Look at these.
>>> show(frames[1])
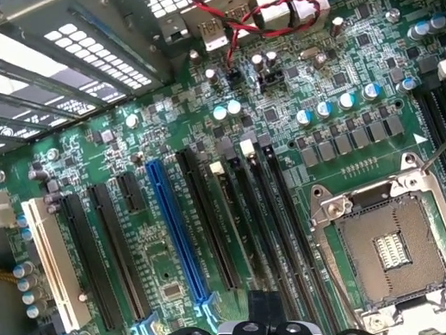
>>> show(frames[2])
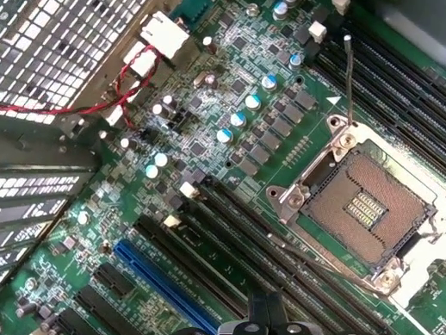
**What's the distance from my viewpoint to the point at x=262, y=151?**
20.2 centimetres

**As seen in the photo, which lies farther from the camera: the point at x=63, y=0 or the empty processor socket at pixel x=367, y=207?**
the empty processor socket at pixel x=367, y=207

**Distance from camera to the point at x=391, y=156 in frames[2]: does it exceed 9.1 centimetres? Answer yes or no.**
yes

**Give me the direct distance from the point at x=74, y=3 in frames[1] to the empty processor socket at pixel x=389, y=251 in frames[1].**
19.8 centimetres

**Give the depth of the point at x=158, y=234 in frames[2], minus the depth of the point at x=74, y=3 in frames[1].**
9.3 centimetres

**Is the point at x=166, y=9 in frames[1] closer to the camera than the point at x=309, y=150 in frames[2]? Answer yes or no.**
yes

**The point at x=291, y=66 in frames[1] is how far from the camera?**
20.6 centimetres

